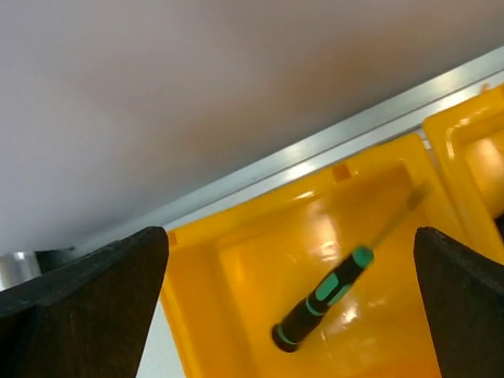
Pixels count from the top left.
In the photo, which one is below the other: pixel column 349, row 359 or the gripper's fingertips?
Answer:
pixel column 349, row 359
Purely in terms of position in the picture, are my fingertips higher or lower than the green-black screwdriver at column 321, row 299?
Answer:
higher
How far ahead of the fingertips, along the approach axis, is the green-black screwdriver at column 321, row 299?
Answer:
0.020 metres
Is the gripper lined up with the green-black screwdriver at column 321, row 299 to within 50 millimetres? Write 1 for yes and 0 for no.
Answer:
0
